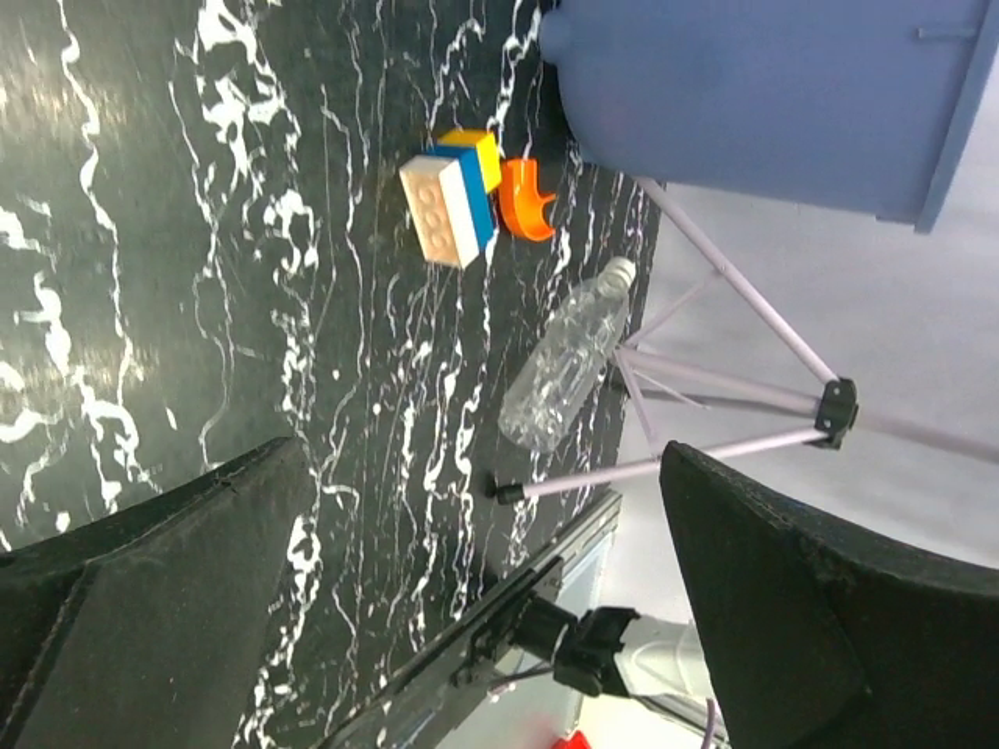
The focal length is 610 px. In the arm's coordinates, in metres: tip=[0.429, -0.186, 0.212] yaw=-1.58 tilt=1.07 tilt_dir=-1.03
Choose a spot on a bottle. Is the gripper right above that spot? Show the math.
Bottle: at (547, 397)
Going straight down, the gripper lands at: (87, 325)
Gap right in the picture: about 0.324 m
Gap up in the picture: about -0.142 m
Picture right, in the arm's axes = (cos(yaw), sin(yaw)) = (cos(-1.58), sin(-1.58)) = (-0.009, -1.000)
Picture up, in the arm's axes = (-sin(yaw), cos(yaw)) = (1.000, -0.009)
Move = gap right * picture right + gap up * picture up = 0.324 * (-0.009, -1.000) + (-0.142) * (1.000, -0.009) = (-0.145, -0.323) m
Target = tip + move = (0.429, -0.186) + (-0.145, -0.323) = (0.284, -0.509) m
Distance to move = sqrt((-0.145)^2 + (-0.323)^2) = 0.354 m
Lined up (within 0.02 m)? 0.354 >= 0.02, so no
